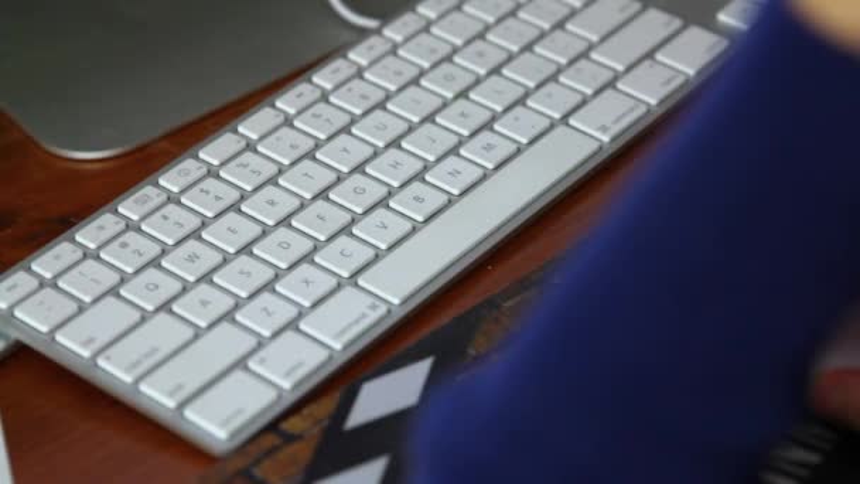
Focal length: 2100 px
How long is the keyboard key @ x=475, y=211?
8.5 cm
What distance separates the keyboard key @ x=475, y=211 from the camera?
68.0 cm
